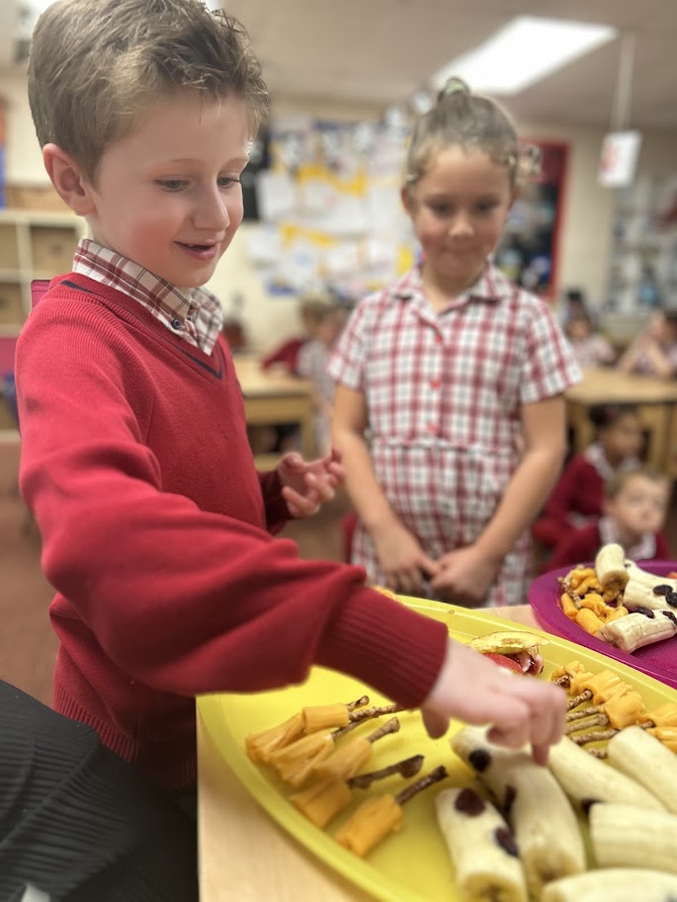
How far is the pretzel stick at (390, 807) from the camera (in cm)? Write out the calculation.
Edges: (354, 854), (442, 766)
Actual size ≈ 8.3 cm
Size in the image = sqrt((442 - 354)^2 + (854 - 766)^2) = 124 px
Focal length ≈ 690 px
Depth = focal length * actual size / size in the image = 690 * 8.3 / 124 = 46.2 cm
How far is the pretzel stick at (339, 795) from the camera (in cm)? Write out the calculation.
Edges: (306, 818), (420, 754)
Actual size ≈ 9.0 cm
Size in the image = sqrt((420 - 306)^2 + (818 - 754)^2) = 131 px
Depth = focal length * actual size / size in the image = 690 * 9.0 / 131 = 47.4 cm
